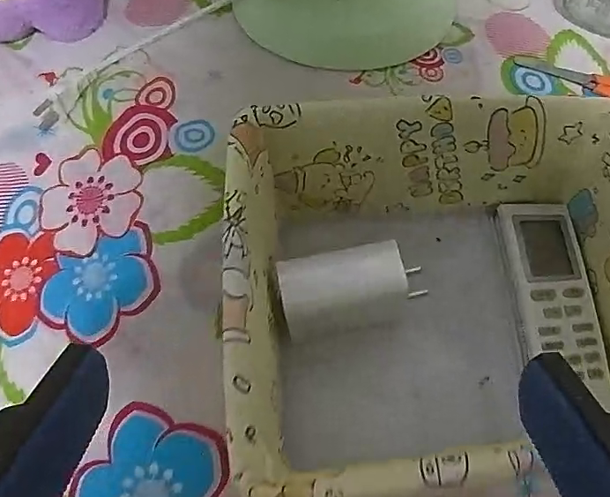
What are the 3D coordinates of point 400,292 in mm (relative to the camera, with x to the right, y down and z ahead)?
(43, 20, 240)

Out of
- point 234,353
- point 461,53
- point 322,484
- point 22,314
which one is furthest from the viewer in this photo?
point 461,53

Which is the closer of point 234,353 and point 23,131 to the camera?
point 234,353

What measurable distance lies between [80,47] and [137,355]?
0.26m

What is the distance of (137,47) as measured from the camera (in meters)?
0.38

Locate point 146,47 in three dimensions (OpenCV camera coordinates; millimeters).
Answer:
(-122, -151, 380)

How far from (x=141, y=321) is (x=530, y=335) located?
0.20 m

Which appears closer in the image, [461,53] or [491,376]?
[491,376]

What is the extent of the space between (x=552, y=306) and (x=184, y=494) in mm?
206

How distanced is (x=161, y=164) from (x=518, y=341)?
0.771 feet

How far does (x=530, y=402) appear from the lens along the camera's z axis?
0.357ft

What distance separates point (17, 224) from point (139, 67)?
0.15 m

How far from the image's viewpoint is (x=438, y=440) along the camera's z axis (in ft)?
0.81

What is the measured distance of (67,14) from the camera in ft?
1.19

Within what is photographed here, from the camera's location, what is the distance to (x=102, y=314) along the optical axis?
28.6 cm

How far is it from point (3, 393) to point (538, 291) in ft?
0.96

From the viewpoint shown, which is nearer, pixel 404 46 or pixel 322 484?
pixel 322 484

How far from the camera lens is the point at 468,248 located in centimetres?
29.3

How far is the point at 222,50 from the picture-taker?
375 mm

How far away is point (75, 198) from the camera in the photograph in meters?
0.32

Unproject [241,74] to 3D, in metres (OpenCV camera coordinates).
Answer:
(-0.045, -0.121, 0.364)

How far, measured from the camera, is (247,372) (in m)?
0.17

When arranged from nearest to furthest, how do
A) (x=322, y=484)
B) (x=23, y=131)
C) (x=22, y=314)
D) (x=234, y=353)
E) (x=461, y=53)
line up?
(x=322, y=484)
(x=234, y=353)
(x=22, y=314)
(x=23, y=131)
(x=461, y=53)
